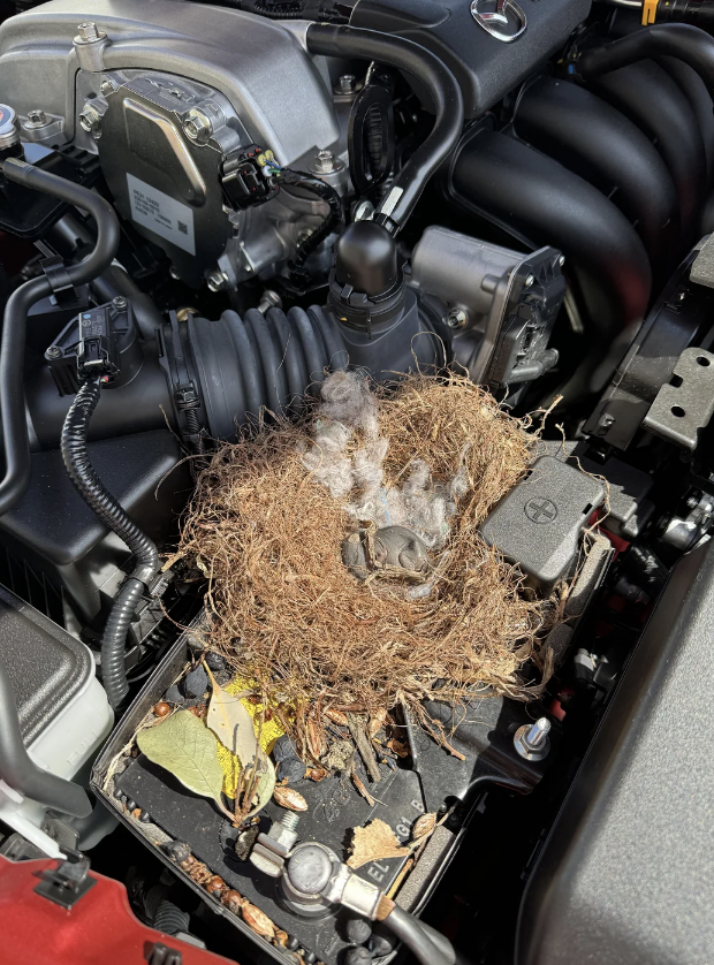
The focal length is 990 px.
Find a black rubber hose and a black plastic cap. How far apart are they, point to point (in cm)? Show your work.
Black rubber hose: at (115, 524), depth ~ 49.2 cm
Black plastic cap: at (366, 258), depth ~ 54.1 cm
Gap across the image ~ 19.0 cm
Depth gap = 54.1 - 49.2 = 4.9 cm
Total distance = sqrt(gap across the image**2 + depth gap**2) = sqrt(19.0**2 + 4.9**2) = 19.6 cm
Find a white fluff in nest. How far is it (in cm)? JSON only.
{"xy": [367, 466], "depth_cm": 55.7}
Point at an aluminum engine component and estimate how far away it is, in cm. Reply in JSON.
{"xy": [493, 303], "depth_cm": 59.0}
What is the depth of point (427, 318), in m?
0.600
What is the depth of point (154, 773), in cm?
46.0
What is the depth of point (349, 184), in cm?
64.9
